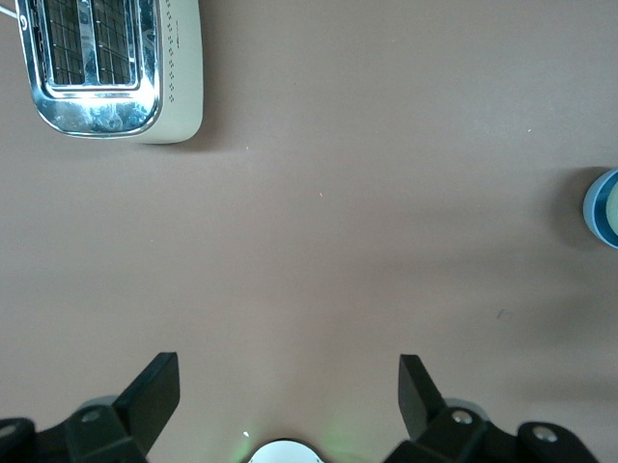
Is pixel 118,248 out past 32 cm from the camera? Yep
pixel 68,20 vs pixel 421,276, which is further away
Tell me briefly. Pixel 421,276 is more distant.
Camera-to-pixel 284,367 range? Tell me briefly. It's about 67.6 cm away.
What depth does the camera see pixel 152,301 at? Tell me briefly. Roughly 65.6 cm from the viewpoint.
Q: distance between pixel 577,75 and pixel 284,367? Tell me briefly. I get 67.3 cm.
How far off is pixel 121,169 from whoever took this picture? Tell me briefly. About 61.1 cm.
Need depth of pixel 577,75 from the camera. Tell me briefly. Maybe 56.8 cm.
